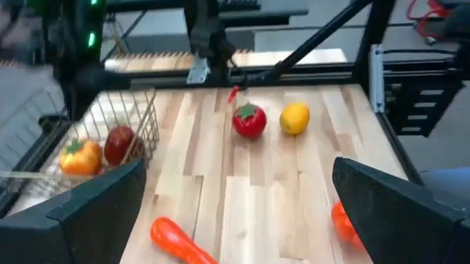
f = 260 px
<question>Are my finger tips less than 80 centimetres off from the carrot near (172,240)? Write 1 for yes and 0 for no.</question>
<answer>1</answer>
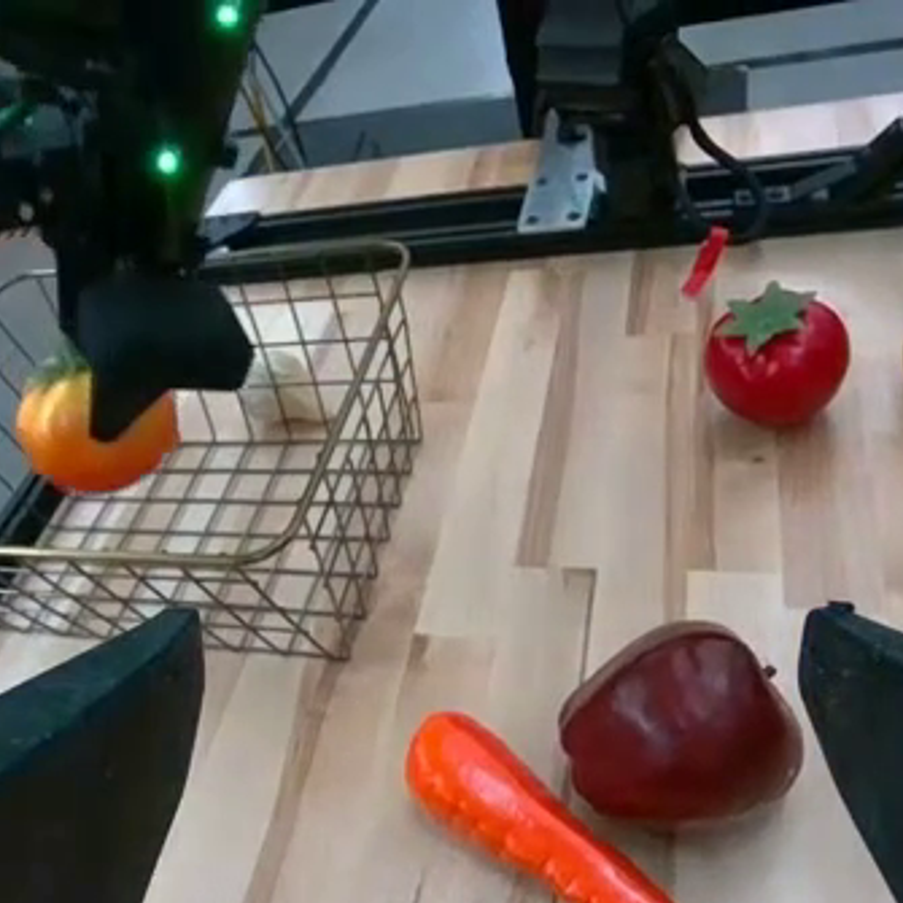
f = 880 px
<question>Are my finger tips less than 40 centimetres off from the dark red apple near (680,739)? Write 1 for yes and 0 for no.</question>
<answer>1</answer>
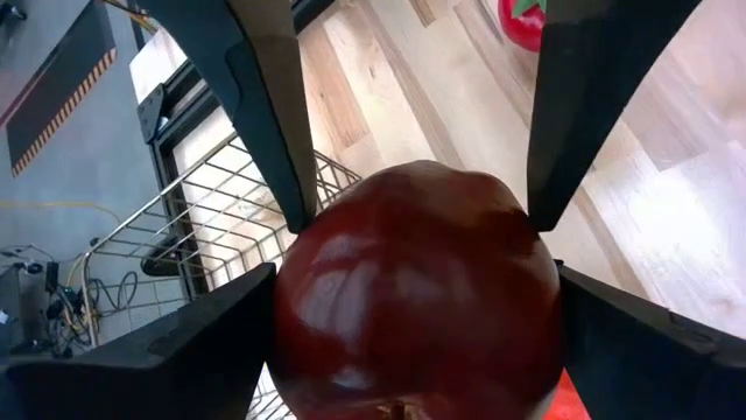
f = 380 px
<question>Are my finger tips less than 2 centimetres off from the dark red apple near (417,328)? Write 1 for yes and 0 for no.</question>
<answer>0</answer>
